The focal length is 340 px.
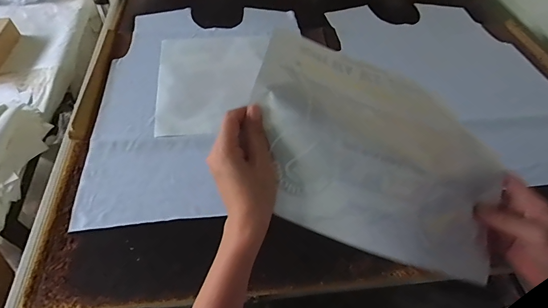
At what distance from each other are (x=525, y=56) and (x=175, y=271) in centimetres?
109.7

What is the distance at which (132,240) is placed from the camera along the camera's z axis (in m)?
0.586

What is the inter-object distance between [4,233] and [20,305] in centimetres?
49.8

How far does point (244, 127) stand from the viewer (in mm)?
346

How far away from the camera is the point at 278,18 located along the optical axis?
1056mm

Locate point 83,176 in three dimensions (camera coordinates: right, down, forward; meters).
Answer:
(-0.373, 0.044, 0.667)

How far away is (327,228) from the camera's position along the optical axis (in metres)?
0.359

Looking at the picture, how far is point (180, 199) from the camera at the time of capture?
64.3 centimetres

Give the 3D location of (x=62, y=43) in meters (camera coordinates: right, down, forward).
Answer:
(-0.799, -0.418, 1.288)

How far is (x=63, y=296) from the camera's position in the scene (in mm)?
524

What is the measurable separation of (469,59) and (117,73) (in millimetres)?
1031

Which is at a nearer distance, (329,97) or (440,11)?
(329,97)

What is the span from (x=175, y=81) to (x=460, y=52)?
0.871 meters

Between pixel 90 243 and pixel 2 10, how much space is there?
1.432 meters

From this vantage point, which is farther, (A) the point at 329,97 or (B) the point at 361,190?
(A) the point at 329,97

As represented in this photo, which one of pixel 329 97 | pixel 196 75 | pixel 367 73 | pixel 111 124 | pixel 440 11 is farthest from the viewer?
pixel 440 11

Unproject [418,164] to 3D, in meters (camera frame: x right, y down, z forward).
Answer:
(0.159, 0.011, 0.374)

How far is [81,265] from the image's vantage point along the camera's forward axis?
0.559 meters

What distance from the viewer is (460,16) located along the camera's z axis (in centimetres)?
110.9

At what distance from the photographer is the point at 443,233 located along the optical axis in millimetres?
361

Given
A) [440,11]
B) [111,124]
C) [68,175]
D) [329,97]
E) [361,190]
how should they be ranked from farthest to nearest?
[440,11], [111,124], [68,175], [329,97], [361,190]

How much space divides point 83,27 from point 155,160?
104.3cm
